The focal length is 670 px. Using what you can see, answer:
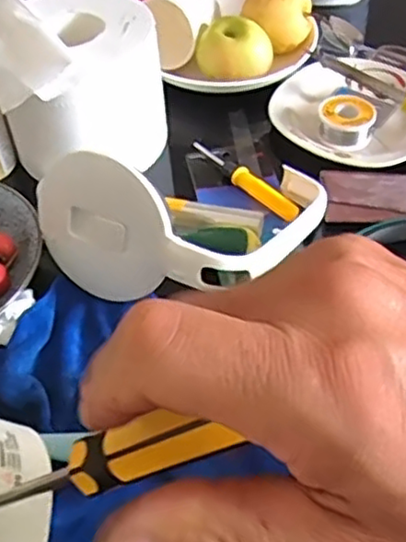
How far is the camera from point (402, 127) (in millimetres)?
631

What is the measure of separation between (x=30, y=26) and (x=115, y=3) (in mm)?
79

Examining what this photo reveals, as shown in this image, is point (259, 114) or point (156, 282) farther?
point (259, 114)

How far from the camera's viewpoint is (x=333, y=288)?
0.539 ft

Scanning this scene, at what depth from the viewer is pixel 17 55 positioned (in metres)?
0.526

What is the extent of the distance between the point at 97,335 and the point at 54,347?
3.2 cm

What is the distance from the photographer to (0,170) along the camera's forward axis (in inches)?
24.17

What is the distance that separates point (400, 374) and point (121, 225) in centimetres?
35.5

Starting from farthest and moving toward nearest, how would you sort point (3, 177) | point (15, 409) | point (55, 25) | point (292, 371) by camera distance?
point (3, 177), point (55, 25), point (15, 409), point (292, 371)

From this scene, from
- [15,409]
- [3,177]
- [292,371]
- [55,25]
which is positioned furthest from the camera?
[3,177]

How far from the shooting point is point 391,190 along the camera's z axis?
56.8cm

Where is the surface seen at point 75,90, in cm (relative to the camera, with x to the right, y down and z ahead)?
(-9.8, -13.8, 51.6)

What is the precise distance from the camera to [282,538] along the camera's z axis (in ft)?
0.555

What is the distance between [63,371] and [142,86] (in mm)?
257

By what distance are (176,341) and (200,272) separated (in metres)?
0.318

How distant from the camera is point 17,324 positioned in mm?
504

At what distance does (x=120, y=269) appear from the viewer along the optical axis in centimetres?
50.7

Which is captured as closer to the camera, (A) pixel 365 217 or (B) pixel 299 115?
(A) pixel 365 217

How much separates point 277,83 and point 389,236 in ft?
0.669

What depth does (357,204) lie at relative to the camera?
1.860ft

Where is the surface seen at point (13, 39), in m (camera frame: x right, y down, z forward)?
(-0.150, -0.185, 0.538)

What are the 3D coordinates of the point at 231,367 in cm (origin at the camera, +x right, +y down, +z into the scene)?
(0.6, 2.2, 15.2)
